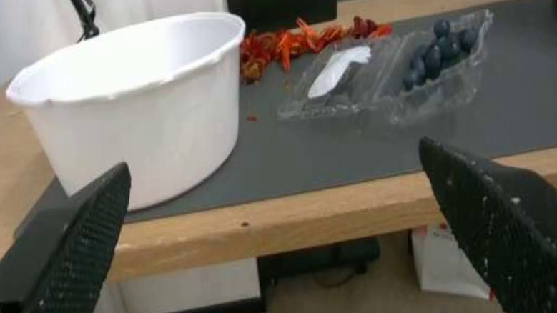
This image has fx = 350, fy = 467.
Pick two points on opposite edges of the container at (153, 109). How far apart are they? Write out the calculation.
True size ~ 17.7 cm
Opposite edges: (44, 150), (238, 78)
Size in pixels = sqrt((238 - 44)**2 + (150 - 78)**2) = 207 px
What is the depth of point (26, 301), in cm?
6.6
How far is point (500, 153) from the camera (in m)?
0.294
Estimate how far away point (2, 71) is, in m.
0.887
